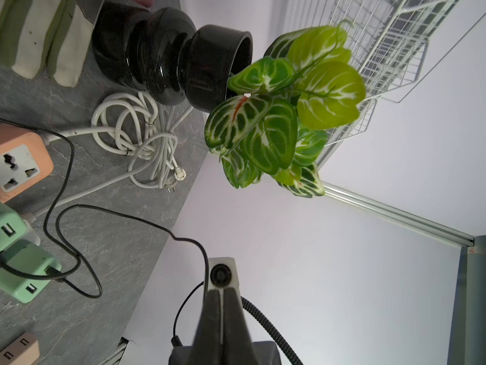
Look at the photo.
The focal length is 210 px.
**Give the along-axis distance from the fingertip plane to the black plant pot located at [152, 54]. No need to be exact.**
Approximately 203 millimeters.

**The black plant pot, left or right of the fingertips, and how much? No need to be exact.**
Probably 70 millimeters left.

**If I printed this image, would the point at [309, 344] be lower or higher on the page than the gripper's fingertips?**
In the image, the point at [309, 344] appears lower than the gripper's fingertips.

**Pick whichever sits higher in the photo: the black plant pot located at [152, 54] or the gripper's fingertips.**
In the photo, the black plant pot located at [152, 54] appears higher than the gripper's fingertips.

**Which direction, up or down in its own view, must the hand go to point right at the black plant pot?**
Should be up.

